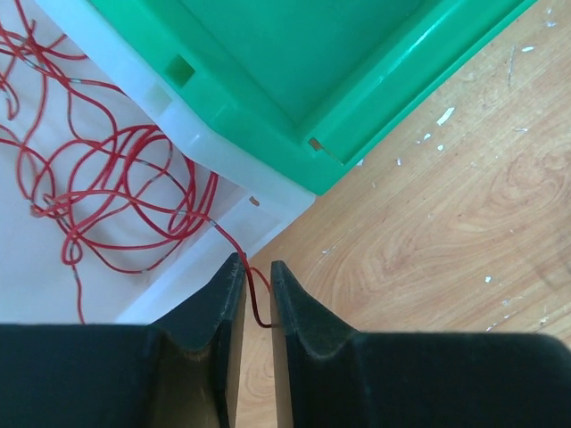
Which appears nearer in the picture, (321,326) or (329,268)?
(321,326)

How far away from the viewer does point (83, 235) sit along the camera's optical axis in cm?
19.6

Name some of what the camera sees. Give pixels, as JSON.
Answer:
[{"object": "red cable", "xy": [115, 178]}]

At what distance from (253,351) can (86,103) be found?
154mm

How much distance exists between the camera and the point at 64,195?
190 mm

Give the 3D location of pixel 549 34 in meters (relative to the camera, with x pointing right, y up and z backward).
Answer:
(0.104, 0.071, -0.158)

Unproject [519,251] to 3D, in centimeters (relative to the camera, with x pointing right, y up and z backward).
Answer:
(10.6, -1.7, -18.1)

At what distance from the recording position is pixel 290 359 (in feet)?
0.20

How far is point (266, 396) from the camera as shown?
0.710ft

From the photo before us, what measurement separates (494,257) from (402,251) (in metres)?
0.04

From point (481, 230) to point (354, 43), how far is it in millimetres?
101

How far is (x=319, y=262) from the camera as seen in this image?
193mm

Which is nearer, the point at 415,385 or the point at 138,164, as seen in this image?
the point at 415,385

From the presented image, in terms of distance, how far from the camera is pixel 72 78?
0.585 feet

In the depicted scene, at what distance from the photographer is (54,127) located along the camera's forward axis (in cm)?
18.5

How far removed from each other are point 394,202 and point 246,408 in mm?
144

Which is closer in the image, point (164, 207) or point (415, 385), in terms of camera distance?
point (415, 385)

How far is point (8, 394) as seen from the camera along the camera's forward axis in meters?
0.03
